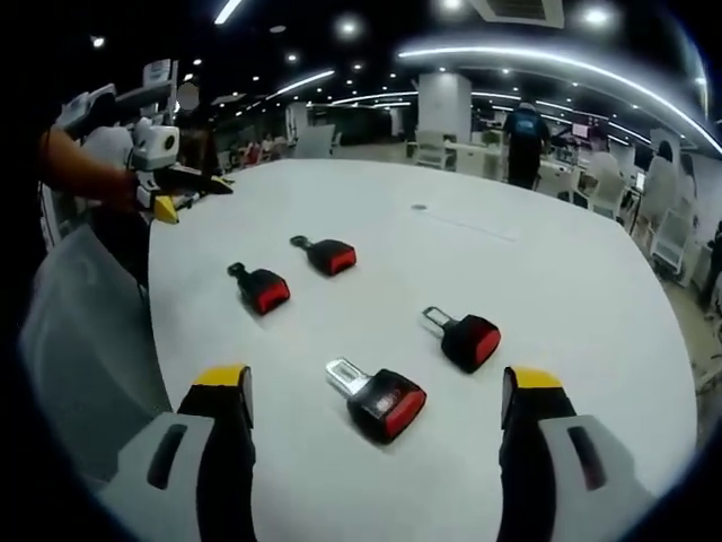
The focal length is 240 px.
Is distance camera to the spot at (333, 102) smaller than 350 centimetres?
No.

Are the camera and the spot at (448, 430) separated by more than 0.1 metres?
Yes.

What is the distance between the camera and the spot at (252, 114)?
473.3 centimetres.

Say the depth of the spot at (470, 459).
12.7 centimetres.

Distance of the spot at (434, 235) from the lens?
46.2 centimetres.

